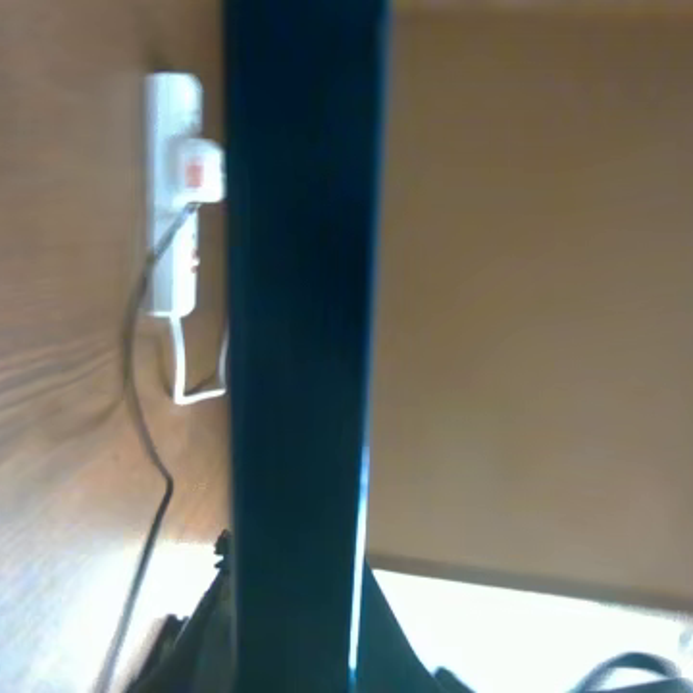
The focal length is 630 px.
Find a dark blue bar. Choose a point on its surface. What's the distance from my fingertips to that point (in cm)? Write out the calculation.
Where the fingertips would meet: pixel (302, 568), depth ≈ 9.5 cm
Dark blue bar: pixel (305, 47), depth ≈ 5.1 cm
Forward = object depth - fingertip depth = 5.1 - 9.5 = -4.4 cm
Right of the fingertips ≈ 0.1 cm
Down from the fingertips ≈ -5.8 cm
Distance = √(forward² + right² + down²) = √((-4.4)² + 0.1² + (-5.8)²) = 7.3 cm
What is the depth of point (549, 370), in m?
0.884
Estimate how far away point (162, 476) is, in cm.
61.1
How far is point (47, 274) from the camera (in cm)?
36.6
